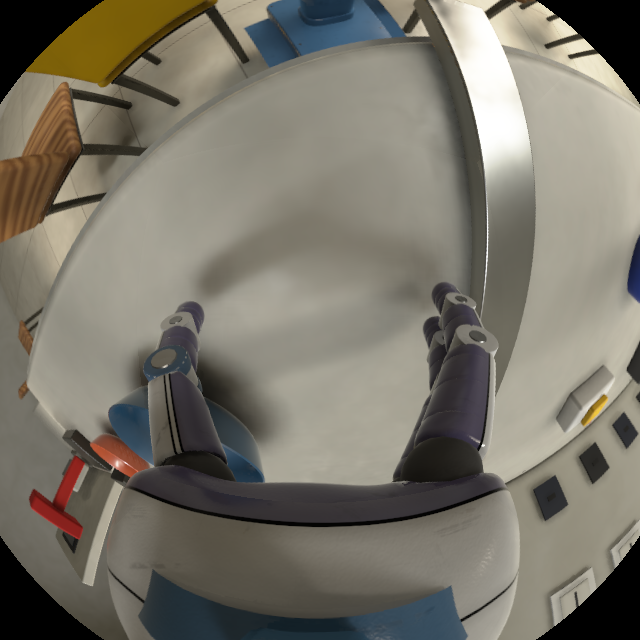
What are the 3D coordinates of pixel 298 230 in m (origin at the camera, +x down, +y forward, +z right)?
(-0.052, 0.128, -0.012)

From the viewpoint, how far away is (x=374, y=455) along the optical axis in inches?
10.38

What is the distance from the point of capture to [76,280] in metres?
0.135

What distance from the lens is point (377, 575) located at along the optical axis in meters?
0.015

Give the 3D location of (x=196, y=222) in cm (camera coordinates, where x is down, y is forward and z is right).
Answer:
(-6.1, 12.2, -7.7)

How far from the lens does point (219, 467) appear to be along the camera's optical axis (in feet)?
0.153

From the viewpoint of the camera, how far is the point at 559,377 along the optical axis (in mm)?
211

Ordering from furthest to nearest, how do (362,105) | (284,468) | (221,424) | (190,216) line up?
(284,468) → (221,424) → (190,216) → (362,105)

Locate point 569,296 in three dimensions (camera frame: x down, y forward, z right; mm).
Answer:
(-25, 144, 266)

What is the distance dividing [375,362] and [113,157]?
1.510m

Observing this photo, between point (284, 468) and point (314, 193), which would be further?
point (284, 468)

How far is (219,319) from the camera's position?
0.158m

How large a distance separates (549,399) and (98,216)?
0.618 m

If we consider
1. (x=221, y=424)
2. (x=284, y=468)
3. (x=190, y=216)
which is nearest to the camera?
(x=190, y=216)

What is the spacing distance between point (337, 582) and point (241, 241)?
0.487 feet

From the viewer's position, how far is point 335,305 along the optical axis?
15.3cm

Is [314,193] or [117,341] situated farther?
[117,341]

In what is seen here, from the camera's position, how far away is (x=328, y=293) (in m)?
0.148

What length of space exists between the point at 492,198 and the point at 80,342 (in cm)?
41.1

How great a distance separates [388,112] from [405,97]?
17 millimetres

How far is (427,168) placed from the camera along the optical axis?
0.348 feet

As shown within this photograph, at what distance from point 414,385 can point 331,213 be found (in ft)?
0.526
